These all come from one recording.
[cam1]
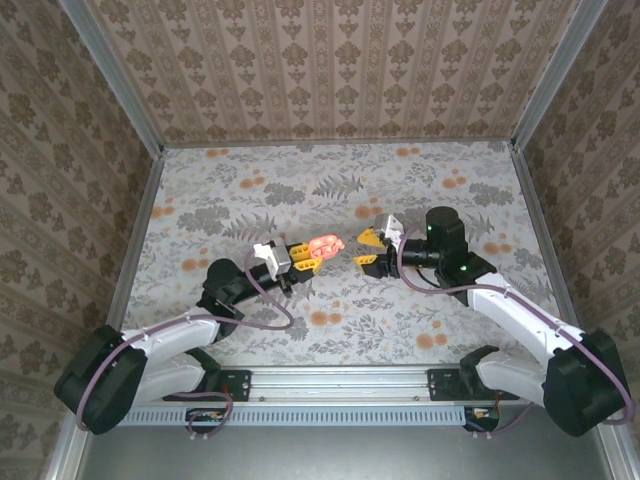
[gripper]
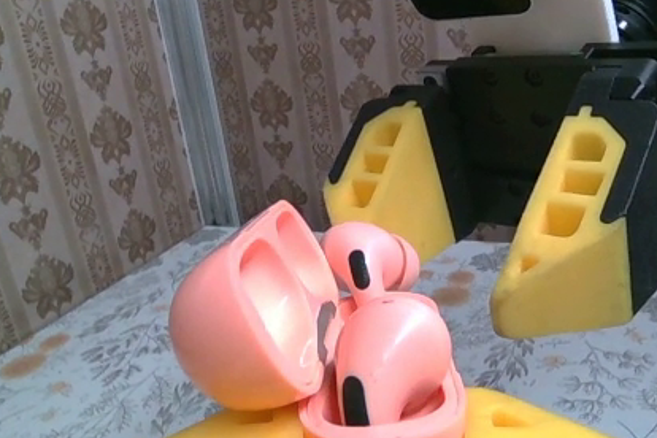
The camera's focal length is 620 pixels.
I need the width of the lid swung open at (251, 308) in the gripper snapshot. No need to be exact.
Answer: Roughly 21 mm
